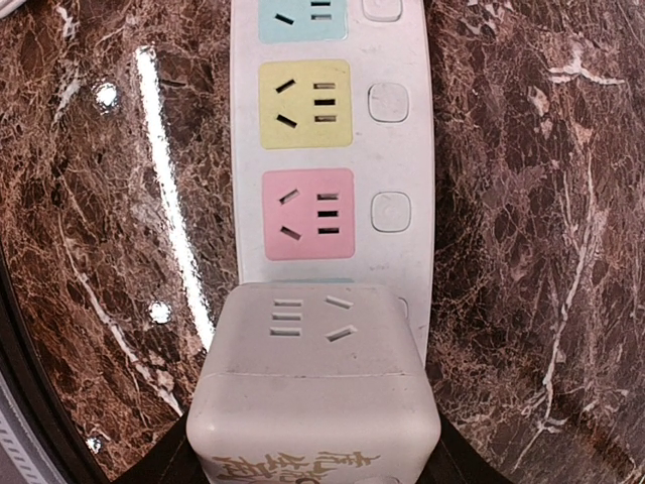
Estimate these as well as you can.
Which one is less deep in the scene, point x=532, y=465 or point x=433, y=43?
point x=433, y=43
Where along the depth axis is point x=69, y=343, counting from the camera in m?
about 0.171 m
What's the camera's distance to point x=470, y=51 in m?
about 0.142 m
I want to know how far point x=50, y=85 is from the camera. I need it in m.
about 0.142 m
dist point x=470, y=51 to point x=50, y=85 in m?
about 0.227 m
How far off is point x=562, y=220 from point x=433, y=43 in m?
about 0.118 m
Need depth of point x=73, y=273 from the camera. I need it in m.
about 0.163 m
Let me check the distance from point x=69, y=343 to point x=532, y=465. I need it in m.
about 0.344 m
